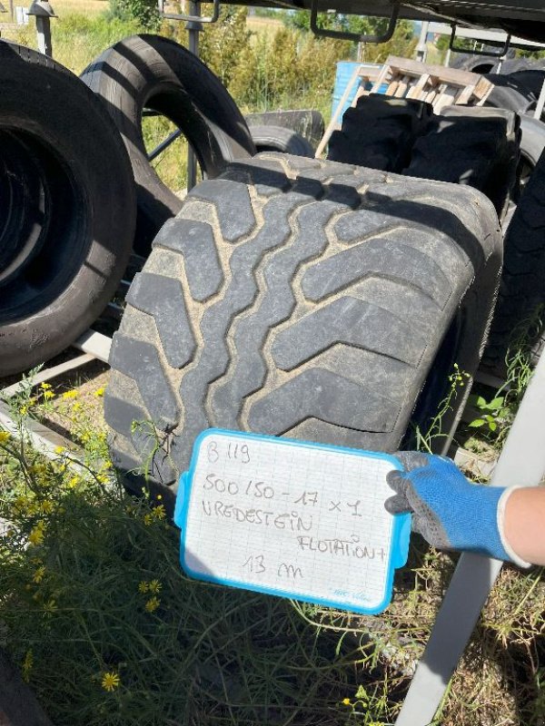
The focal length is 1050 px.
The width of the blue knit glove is 0.09 meters.
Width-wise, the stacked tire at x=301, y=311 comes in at 0.48 meters.
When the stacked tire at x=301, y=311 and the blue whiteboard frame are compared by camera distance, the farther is the stacked tire.
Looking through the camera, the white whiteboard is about 1.39 meters away.
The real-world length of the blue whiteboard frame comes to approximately 0.31 meters.
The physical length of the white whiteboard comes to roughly 0.31 meters.
